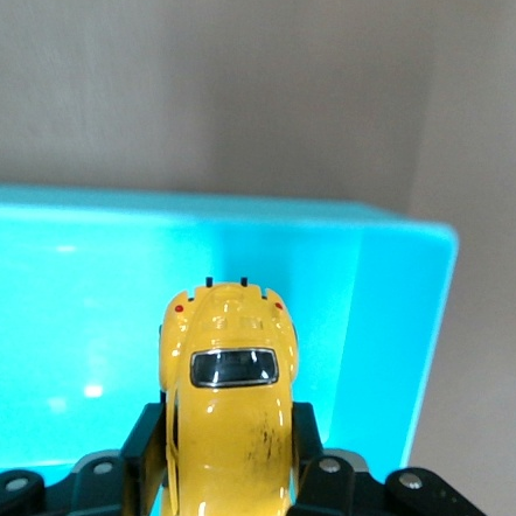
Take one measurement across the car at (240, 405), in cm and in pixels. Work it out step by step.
True size ≈ 3.8 cm
Edge pixels: (165, 405), (293, 405)
Size in pixels = 293 − 165 = 128 px
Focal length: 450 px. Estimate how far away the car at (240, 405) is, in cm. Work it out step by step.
Depth = focal length × true size ÷ size in pixels = 450 × 3.8 ÷ 128 = 13.4 cm
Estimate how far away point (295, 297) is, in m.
0.34
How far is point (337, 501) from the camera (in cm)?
9.9
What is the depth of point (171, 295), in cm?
32.0
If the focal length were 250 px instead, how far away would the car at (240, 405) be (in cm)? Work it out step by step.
Depth = focal length × true size ÷ size in pixels = 250 × 3.8 ÷ 128 = 7.4 cm
